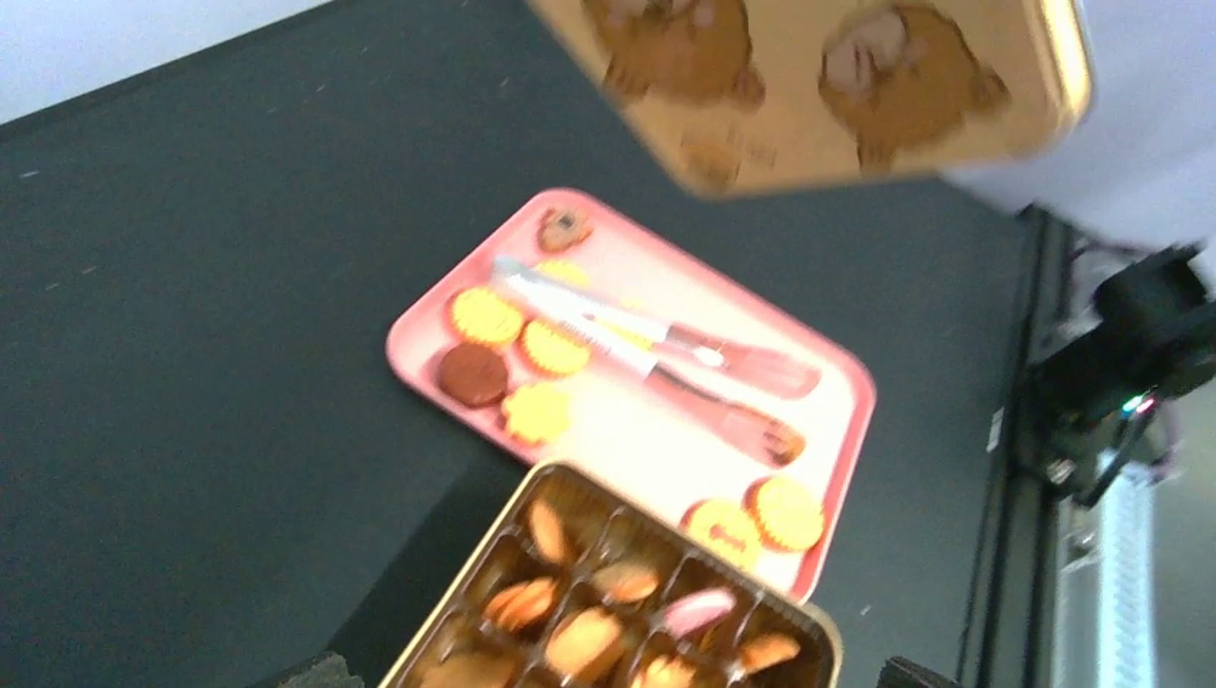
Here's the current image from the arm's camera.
Query: Suppose the cookie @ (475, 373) were placed in the lid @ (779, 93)'s spot. Would it appear smaller in the camera image than it does now?
Result: no
Query: In a depth map coloured red for near and blue for far, would the cookie be redder than the lid?
Result: no
Query: Would a robot that believes the lid is further left than the cookie in this view be mistaken?
Result: yes
Query: In a photo editor, should I drag the cookie right or left to bring it horizontally closer to the lid?
Result: right
